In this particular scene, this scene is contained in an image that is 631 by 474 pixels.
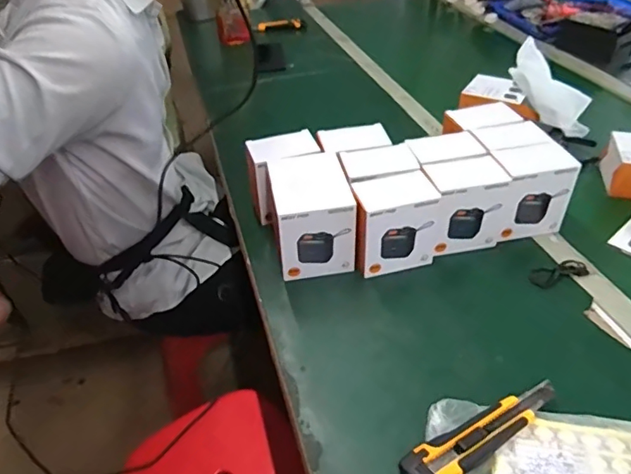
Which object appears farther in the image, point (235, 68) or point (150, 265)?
point (235, 68)

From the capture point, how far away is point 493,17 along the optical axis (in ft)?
4.904

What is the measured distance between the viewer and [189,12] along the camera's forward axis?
1658 mm

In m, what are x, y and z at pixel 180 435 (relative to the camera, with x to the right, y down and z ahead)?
(-0.221, 0.324, 0.819)

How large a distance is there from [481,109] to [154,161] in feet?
1.762

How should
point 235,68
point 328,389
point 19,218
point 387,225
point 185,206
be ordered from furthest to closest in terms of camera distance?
point 235,68 > point 19,218 > point 185,206 > point 387,225 > point 328,389

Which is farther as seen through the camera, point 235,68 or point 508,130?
point 235,68

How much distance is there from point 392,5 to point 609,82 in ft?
3.380

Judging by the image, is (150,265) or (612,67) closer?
(150,265)

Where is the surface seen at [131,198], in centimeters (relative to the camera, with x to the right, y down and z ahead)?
(-30.2, -6.3, 81.7)

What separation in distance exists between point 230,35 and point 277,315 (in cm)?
107.1

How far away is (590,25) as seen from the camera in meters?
1.226

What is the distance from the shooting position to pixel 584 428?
0.499 meters

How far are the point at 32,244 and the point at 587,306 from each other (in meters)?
1.224

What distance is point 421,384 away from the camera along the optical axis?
21.59 inches

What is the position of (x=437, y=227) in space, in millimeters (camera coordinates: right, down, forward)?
(159, -12, 663)

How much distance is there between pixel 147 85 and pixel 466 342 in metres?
0.553

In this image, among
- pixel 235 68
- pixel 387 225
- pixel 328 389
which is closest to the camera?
pixel 328 389

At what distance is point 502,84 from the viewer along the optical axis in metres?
1.012

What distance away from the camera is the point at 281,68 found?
128.8cm

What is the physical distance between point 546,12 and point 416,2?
0.681 meters

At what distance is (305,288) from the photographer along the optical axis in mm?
670

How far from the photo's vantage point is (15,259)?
1.266m
